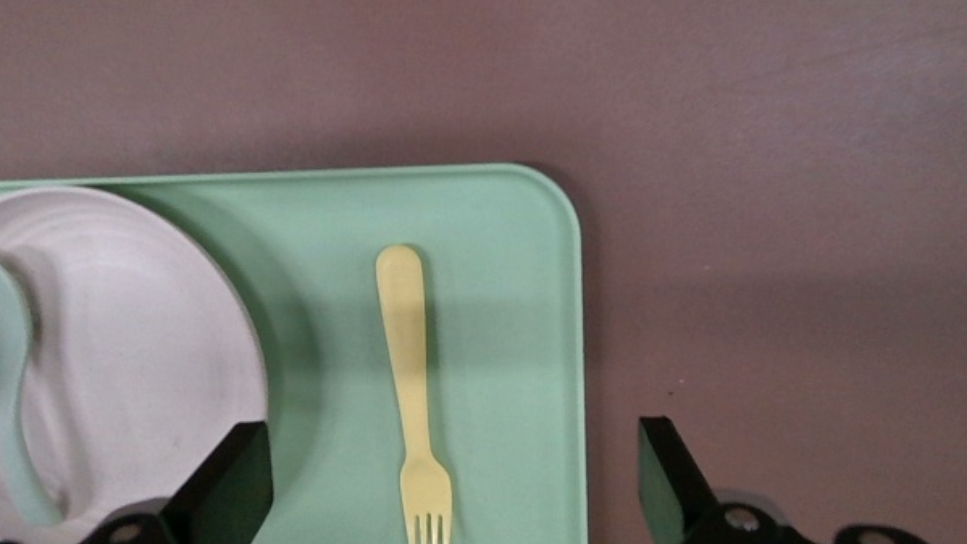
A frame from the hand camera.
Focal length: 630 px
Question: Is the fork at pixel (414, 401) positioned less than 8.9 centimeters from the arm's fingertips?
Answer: No.

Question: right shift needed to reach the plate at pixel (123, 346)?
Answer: No.

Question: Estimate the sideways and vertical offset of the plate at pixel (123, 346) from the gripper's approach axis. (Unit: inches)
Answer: 7.1 to the left, 1.3 down

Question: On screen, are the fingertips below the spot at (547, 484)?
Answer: No.

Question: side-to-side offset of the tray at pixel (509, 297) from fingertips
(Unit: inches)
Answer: 0.7 to the right

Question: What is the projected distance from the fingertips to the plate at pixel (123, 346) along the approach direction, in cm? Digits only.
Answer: 15.6

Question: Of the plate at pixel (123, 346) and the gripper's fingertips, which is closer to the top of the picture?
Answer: The plate at pixel (123, 346).

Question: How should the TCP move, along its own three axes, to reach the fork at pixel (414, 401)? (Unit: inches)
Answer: 1.1 to the left, 2.1 down, 5.3 forward

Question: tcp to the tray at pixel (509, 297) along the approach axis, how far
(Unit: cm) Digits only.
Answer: 13.2

